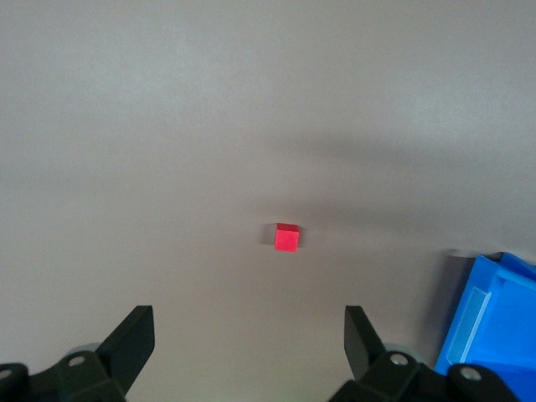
<question>Is the red cube at <287, 234> leftward or rightward of the gripper? Answer in a sentence.</question>
<answer>Horizontally, the red cube at <287, 234> is offset from the gripper to the right.</answer>
<question>Give me the depth of the red cube at <287, 234>. Answer in a sentence.</question>
<answer>In this image, the depth of the red cube at <287, 234> is roughly 51.5 centimeters.</answer>
